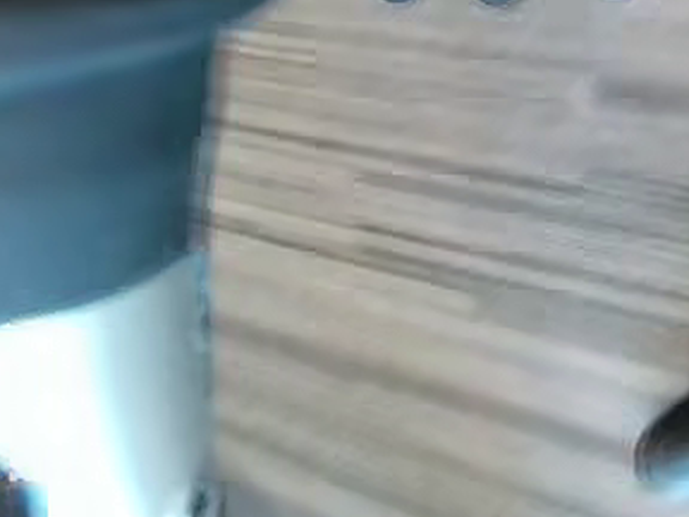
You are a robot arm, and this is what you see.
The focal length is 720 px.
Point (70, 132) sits 2.7 in from the camera.
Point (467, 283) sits 27.0 in from the camera.
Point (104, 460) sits 3.8 in from the camera.
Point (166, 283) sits 3.5 in from the camera.
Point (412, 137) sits 25.2 in from the camera.
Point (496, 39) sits 21.9 in from the camera.
